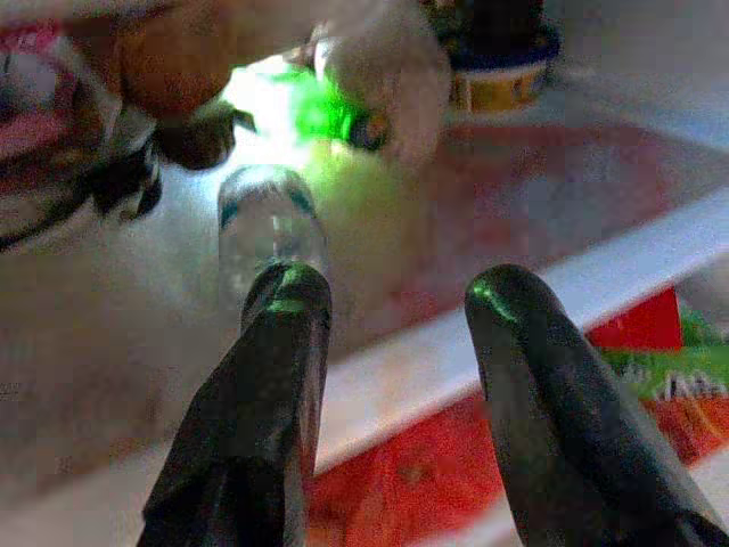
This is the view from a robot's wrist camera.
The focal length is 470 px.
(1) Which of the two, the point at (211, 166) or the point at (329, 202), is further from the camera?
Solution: point at (211, 166)
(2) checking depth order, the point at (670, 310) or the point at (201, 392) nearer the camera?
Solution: point at (201, 392)
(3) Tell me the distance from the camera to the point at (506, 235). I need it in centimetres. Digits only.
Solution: 25.6
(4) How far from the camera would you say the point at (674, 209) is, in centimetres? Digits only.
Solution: 25.6
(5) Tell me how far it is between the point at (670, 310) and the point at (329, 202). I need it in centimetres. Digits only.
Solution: 22.3
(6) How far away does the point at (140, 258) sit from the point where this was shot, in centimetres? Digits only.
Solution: 27.7
